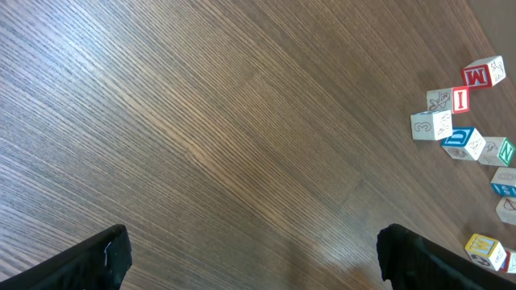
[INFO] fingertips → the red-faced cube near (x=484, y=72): 38.3 cm
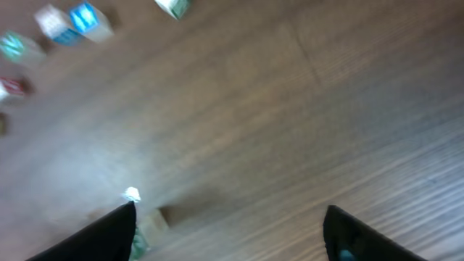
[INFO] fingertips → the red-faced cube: 40.1 cm
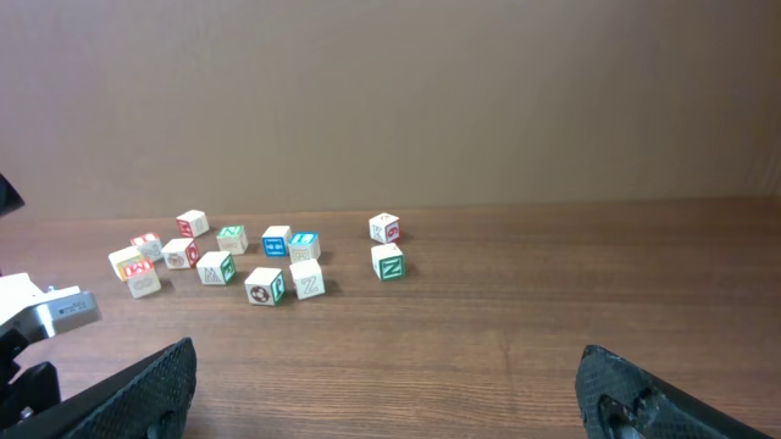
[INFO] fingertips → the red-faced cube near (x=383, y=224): 42.9 cm
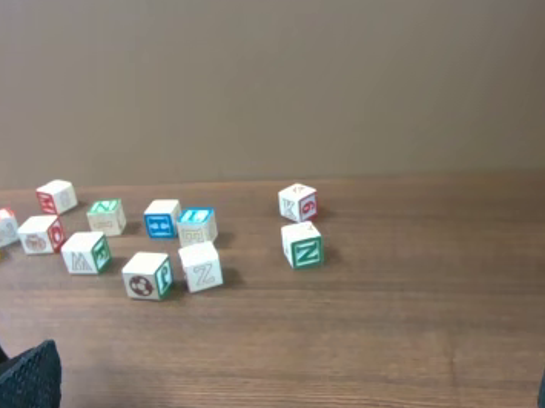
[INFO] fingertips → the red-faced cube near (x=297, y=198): 42.8 cm
